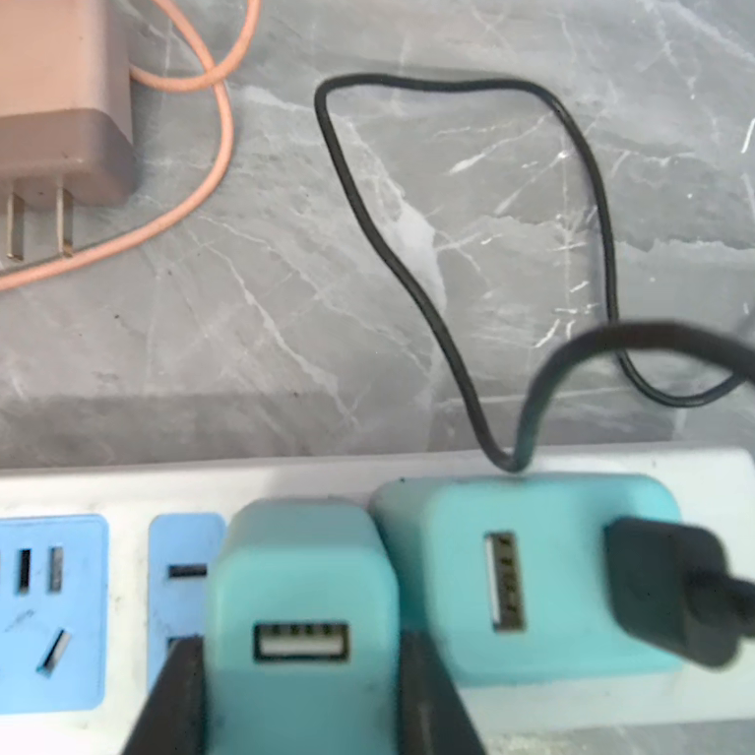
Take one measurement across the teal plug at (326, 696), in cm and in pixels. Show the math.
Real size ~ 2.4 cm
Endpoints: (203, 696), (396, 697)
Size in the image = sqrt((396 - 203)**2 + (697 - 696)**2) = 193 px
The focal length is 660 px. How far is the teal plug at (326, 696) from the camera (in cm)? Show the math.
Distance from the camera = focal length * real size / size in the image = 660 * 2.4 / 193 = 8.2 cm
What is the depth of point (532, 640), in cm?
9.7
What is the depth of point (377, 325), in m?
0.179
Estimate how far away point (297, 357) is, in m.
0.176
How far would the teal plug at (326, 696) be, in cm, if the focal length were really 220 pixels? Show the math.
Distance from the camera = focal length * real size / size in the image = 220 * 2.4 / 193 = 2.7 cm
